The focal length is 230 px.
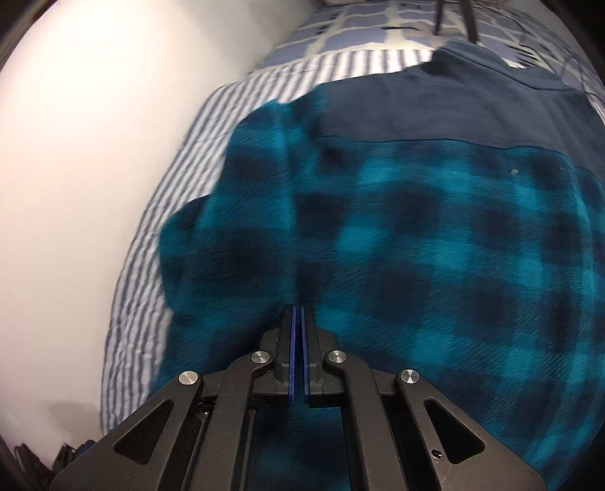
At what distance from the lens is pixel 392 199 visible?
13.2 cm

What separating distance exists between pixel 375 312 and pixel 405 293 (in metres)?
0.020

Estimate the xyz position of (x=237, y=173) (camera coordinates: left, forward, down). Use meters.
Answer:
(0.045, 0.156, -0.053)

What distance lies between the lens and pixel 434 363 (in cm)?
9.3

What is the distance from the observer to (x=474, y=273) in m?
0.100

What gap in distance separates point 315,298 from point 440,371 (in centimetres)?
8.1

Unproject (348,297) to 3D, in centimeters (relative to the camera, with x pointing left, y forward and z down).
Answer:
(-2.7, 12.4, 2.8)

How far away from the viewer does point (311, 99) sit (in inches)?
7.58

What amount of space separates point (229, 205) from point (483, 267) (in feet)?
0.526

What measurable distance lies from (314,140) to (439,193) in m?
0.106

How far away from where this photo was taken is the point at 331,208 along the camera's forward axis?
0.475ft

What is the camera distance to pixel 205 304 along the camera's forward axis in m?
0.125

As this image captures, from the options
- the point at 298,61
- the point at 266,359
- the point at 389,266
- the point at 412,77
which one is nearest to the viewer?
the point at 266,359

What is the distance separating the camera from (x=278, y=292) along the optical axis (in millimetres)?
131

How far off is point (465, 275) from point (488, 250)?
0.021 m

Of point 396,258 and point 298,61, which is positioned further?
point 298,61

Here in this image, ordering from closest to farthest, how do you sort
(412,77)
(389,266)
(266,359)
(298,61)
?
(266,359), (389,266), (412,77), (298,61)

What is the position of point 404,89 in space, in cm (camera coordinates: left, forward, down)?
(-9.8, 16.6, -14.9)

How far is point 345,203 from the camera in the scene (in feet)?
0.467

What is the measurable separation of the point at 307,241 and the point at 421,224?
70 mm

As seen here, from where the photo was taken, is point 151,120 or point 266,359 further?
point 151,120

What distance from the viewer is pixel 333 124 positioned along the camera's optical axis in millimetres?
172

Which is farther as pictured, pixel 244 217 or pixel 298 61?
pixel 298 61
